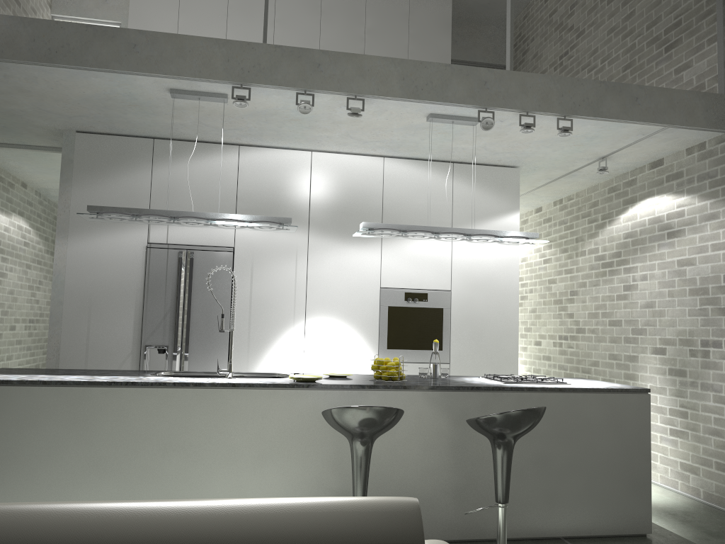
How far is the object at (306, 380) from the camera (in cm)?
406.2
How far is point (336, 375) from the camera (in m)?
4.500
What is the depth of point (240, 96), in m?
4.316
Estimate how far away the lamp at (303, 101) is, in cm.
444.3
